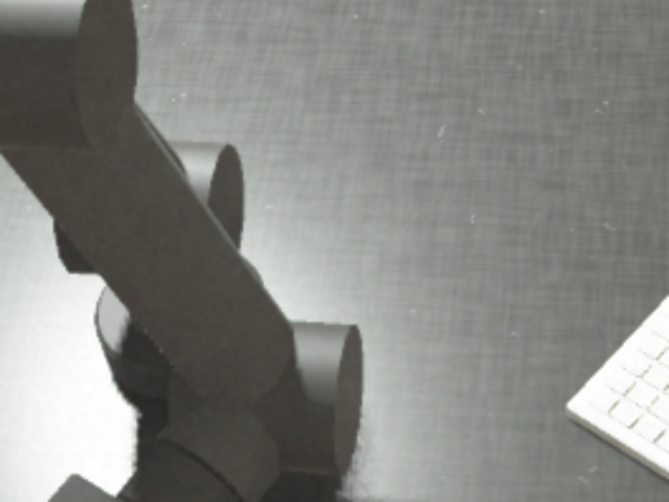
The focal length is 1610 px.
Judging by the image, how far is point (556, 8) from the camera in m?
1.375

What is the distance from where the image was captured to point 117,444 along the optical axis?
3.694ft

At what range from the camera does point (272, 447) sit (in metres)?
0.974

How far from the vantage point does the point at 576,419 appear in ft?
3.582

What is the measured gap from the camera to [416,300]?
1.181 metres

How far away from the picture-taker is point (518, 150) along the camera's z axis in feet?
4.164
